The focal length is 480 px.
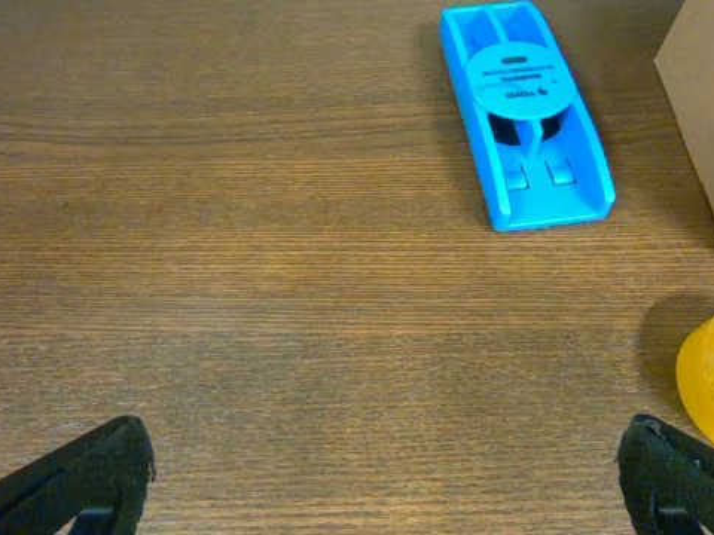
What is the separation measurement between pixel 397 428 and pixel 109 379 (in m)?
0.119

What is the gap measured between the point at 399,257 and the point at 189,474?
0.394ft

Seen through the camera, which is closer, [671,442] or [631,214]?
[671,442]

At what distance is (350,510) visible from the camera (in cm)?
17.0

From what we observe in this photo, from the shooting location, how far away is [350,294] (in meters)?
0.211

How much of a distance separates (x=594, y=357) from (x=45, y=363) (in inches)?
8.91

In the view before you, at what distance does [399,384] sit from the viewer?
0.624ft

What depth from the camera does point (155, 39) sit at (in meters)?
0.311

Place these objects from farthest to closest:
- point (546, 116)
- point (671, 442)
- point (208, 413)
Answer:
point (546, 116) > point (208, 413) > point (671, 442)

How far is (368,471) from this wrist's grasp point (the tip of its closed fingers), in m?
0.090

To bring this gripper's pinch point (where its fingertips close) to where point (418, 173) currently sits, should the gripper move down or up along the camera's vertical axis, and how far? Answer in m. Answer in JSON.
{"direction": "up", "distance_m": 0.081}

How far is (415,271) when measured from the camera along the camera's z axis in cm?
21.3

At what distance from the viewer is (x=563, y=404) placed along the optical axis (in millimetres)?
179

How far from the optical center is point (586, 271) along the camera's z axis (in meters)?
0.205

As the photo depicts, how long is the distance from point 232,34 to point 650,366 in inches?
11.61

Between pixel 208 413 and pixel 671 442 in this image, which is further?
pixel 208 413

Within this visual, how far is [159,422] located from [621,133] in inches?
10.02

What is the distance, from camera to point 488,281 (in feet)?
0.681

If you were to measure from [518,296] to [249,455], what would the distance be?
125 millimetres

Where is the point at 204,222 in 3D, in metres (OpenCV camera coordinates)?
(-0.073, -0.022, 0.238)

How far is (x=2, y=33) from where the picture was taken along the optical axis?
32.8 cm

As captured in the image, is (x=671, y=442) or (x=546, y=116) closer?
(x=671, y=442)

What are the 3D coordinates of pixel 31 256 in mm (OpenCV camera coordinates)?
(-153, -5, 238)

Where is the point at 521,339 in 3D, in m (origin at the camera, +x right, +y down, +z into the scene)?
(0.067, 0.030, 0.193)

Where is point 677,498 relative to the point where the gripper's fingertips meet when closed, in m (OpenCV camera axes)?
(0.046, 0.003, -0.021)

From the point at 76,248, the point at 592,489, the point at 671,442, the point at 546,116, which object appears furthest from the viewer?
the point at 76,248

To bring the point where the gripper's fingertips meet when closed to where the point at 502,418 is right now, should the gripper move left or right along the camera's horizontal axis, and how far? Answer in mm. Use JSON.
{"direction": "right", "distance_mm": 49}
